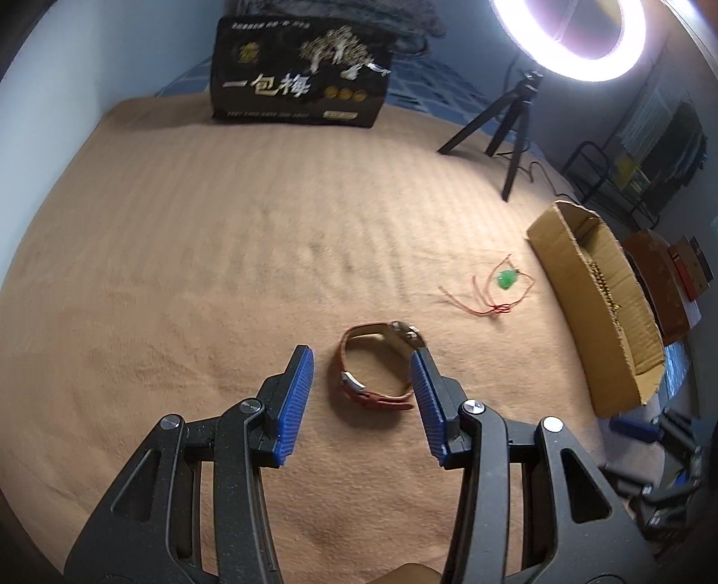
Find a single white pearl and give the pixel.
no single white pearl in view
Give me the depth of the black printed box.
about 0.281 m
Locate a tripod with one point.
<521, 127>
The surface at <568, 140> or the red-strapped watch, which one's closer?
the red-strapped watch
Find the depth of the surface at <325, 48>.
about 0.252 m
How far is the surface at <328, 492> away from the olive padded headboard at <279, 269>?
not in this picture
